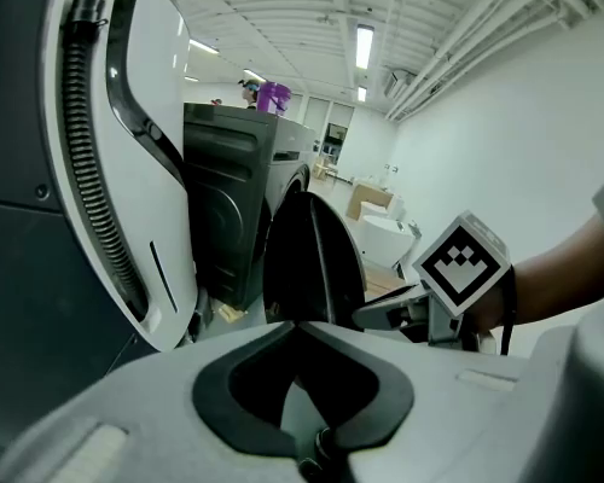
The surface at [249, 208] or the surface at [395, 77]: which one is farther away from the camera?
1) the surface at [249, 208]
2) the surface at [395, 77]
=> 2
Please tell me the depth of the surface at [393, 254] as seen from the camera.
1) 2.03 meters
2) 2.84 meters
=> 1
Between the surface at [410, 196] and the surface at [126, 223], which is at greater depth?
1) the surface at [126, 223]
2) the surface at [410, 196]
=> 2
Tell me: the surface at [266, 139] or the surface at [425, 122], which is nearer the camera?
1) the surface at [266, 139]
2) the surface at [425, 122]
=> 1
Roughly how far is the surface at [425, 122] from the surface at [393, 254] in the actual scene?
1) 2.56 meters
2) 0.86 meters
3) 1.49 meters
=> 1
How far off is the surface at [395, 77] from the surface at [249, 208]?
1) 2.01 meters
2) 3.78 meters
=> 2
